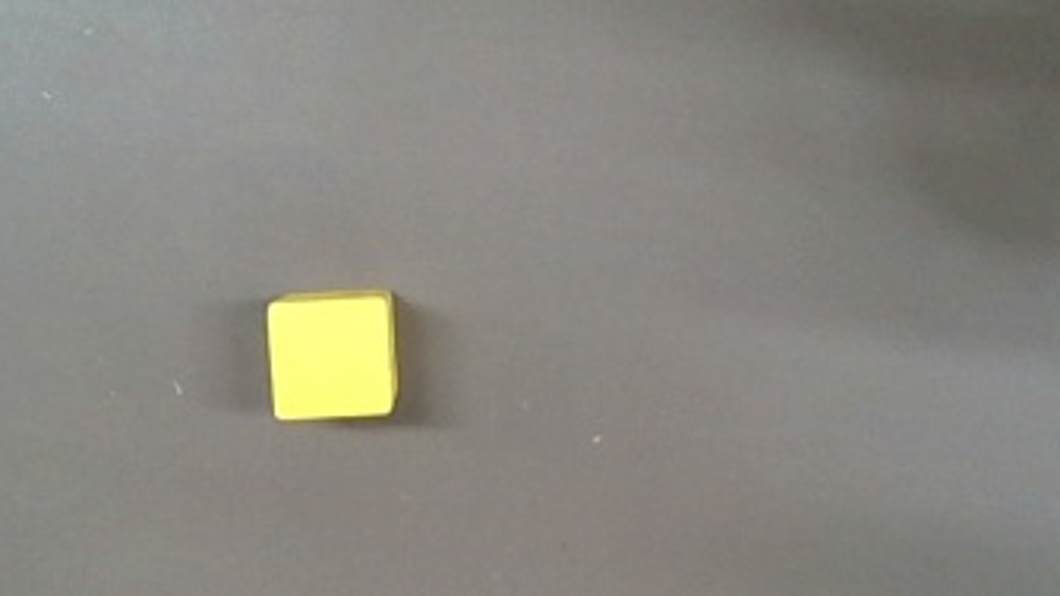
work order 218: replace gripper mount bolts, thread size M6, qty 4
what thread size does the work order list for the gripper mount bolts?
the work order lists M6 bolts.

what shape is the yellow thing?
it's shaped like a cube with slightly rounded edges.

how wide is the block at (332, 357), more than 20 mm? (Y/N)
Y

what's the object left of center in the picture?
it's a small yellow block.

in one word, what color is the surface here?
gray

